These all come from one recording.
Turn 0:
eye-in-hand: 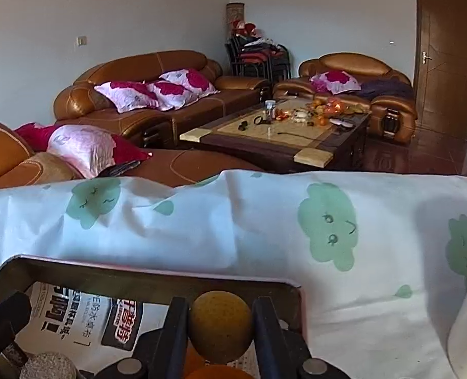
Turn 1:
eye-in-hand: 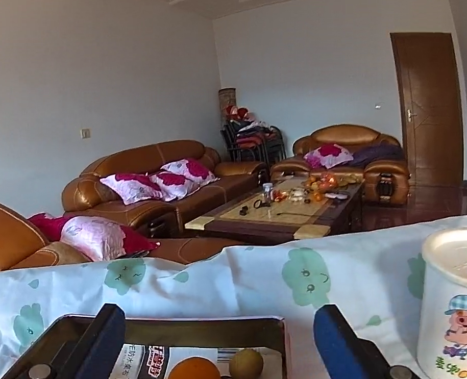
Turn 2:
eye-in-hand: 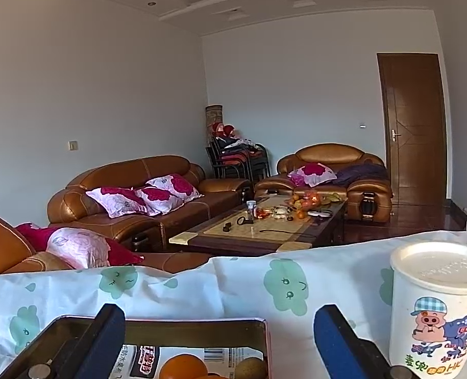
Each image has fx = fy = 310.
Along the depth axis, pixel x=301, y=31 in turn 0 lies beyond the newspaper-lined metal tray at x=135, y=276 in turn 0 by 3.62m.
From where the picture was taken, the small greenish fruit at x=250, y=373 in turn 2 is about 0.21m away.
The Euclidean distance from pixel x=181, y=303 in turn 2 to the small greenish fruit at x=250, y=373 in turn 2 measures 0.10m.
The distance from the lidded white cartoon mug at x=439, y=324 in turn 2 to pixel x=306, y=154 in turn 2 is 3.93m.
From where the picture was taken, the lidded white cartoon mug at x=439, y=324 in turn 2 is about 0.17m away.
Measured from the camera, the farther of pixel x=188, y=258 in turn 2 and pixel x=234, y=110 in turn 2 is pixel x=234, y=110 in turn 2.
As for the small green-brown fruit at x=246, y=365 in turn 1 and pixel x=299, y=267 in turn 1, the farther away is pixel x=299, y=267 in turn 1.
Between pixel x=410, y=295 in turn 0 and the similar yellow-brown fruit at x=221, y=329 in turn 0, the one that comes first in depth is the similar yellow-brown fruit at x=221, y=329 in turn 0.
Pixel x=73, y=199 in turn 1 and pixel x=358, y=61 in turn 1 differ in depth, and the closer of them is pixel x=73, y=199 in turn 1.
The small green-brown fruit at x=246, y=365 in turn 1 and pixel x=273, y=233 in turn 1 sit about 1.28m from each other.
